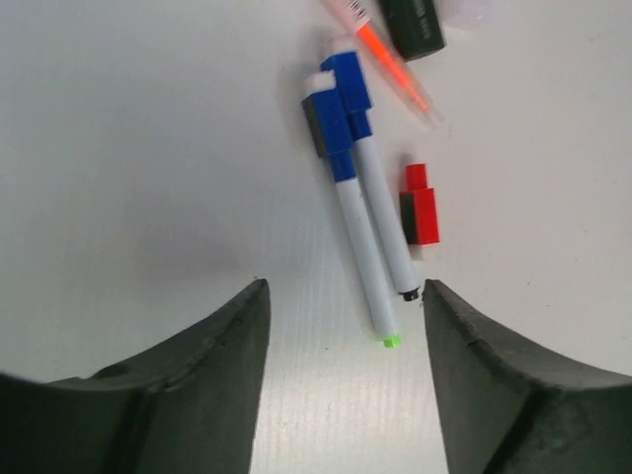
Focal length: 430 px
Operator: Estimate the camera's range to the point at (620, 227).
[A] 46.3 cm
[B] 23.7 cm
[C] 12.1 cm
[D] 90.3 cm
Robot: B
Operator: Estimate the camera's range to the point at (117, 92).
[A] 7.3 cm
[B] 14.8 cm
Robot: B
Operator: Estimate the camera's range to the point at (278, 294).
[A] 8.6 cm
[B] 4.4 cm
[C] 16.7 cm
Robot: C
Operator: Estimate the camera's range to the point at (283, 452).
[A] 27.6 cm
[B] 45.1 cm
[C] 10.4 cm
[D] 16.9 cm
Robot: D
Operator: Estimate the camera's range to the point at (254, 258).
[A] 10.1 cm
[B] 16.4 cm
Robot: B
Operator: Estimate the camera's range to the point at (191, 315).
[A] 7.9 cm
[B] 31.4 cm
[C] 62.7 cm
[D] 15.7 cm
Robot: D
